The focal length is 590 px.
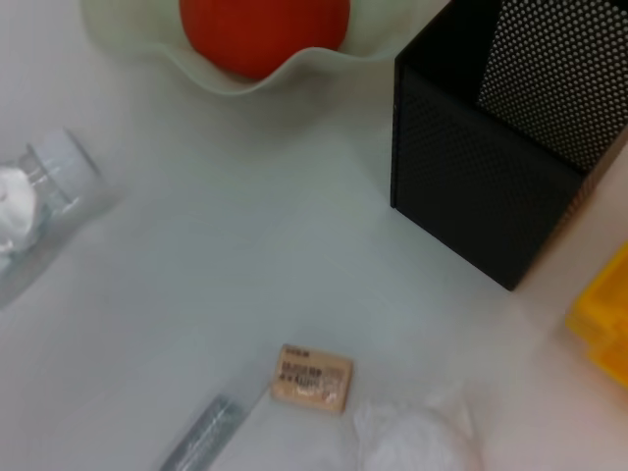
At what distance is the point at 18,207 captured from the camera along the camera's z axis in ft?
1.03

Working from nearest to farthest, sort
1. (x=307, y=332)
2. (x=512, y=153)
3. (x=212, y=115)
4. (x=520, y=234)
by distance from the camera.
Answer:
(x=512, y=153) → (x=520, y=234) → (x=307, y=332) → (x=212, y=115)

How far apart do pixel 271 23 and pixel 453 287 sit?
151mm

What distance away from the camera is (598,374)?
256mm

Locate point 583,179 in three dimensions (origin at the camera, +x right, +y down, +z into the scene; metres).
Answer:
(0.079, -0.017, 0.181)

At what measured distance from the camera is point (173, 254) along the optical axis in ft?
0.97

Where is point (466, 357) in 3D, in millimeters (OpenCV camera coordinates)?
(65, 53, 264)

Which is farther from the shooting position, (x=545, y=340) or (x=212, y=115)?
(x=212, y=115)

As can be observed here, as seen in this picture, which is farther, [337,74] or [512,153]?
[337,74]

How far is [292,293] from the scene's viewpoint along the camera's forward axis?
28.3 centimetres

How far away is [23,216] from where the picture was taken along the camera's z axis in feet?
1.02

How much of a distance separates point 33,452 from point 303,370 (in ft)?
0.41

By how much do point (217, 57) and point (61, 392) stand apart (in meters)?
0.17

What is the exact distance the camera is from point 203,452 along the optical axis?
0.837ft

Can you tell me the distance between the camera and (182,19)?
1.001 ft

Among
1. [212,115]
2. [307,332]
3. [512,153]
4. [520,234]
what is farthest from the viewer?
[212,115]

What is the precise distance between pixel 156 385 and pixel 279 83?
0.16m

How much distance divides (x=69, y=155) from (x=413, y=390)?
212 mm

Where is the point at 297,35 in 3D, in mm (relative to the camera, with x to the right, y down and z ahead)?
(-11, -97, 287)

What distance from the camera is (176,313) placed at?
0.931 ft

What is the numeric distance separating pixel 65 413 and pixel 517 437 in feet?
0.65

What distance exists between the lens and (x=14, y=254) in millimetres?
304

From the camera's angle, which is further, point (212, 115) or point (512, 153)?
point (212, 115)
